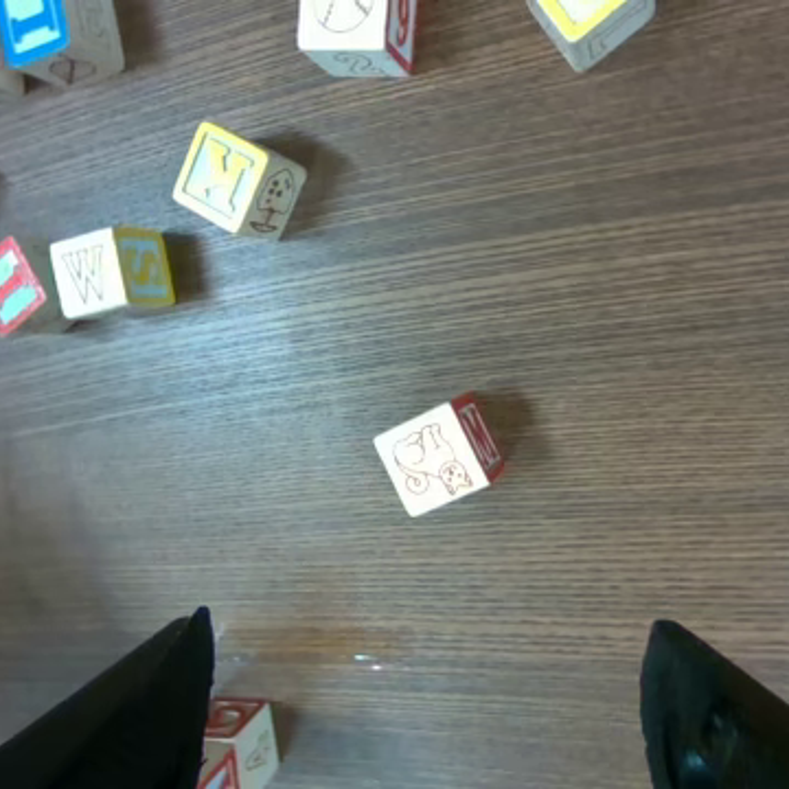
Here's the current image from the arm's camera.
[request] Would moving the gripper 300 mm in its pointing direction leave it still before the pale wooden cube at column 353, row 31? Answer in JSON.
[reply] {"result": false}
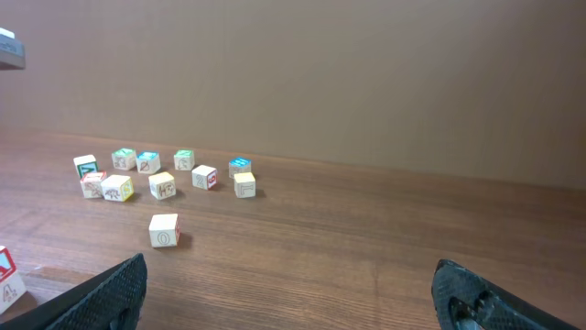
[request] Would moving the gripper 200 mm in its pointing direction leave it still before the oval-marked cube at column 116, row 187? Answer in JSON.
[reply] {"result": true}
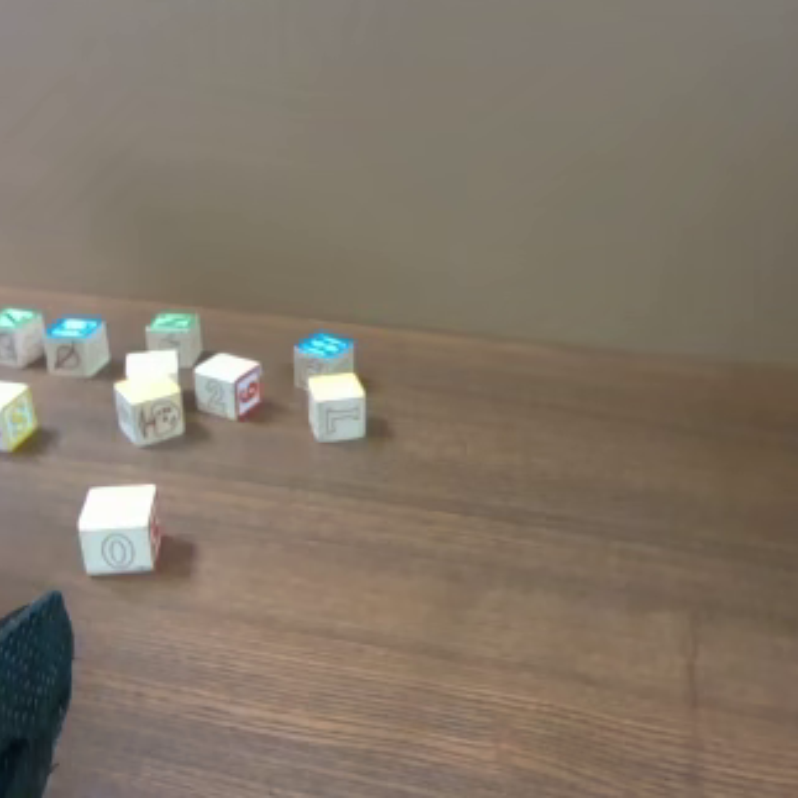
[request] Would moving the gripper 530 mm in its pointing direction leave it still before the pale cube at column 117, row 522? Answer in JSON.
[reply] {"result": false}
